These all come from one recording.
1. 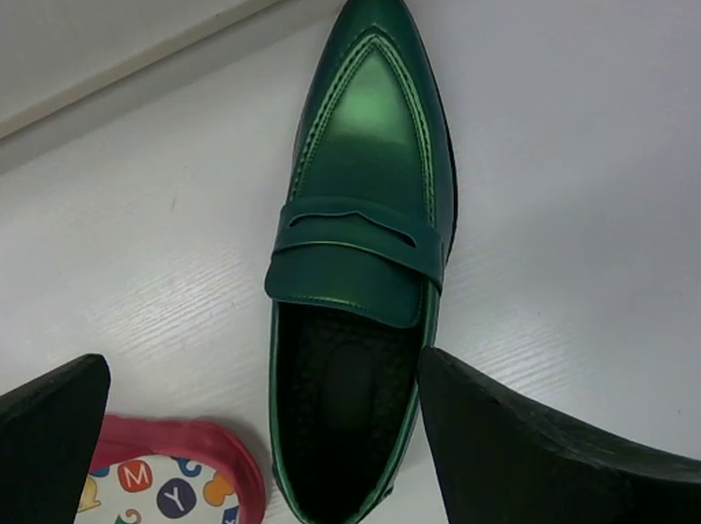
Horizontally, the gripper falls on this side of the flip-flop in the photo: right
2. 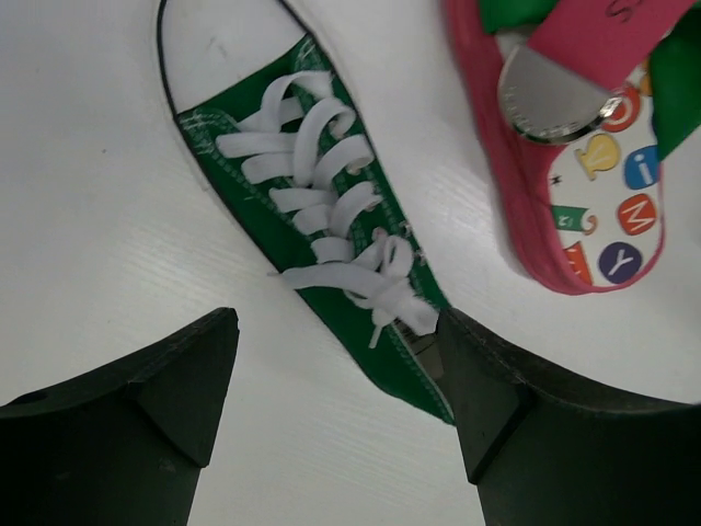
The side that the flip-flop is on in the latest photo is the right.
